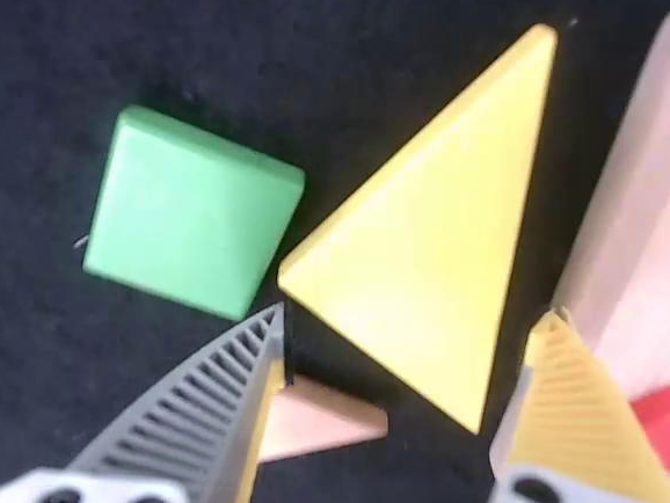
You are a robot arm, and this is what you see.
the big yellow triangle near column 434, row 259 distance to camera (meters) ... 0.111
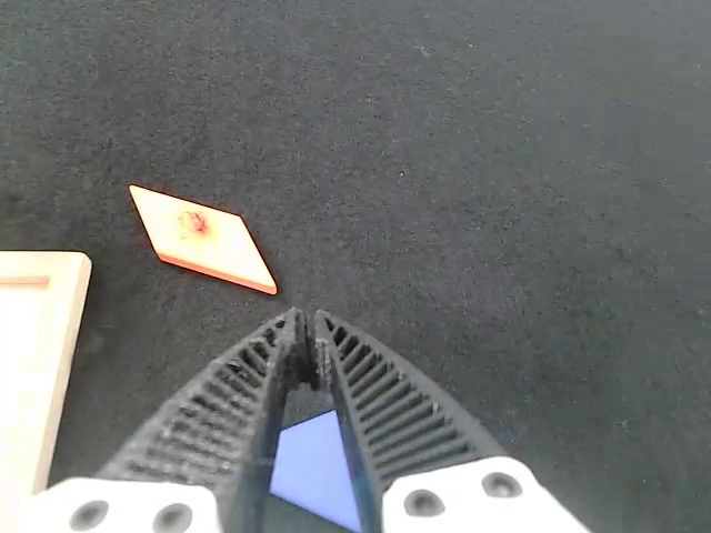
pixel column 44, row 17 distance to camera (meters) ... 0.264
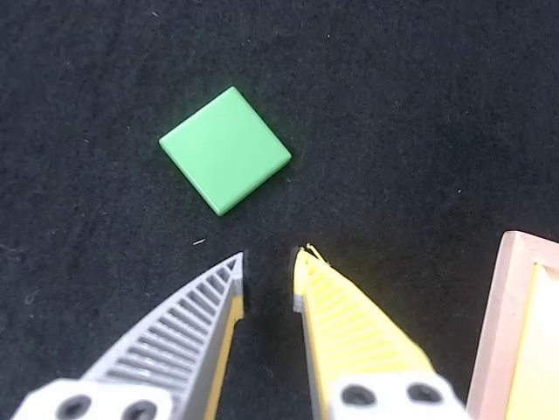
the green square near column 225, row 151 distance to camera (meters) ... 0.140
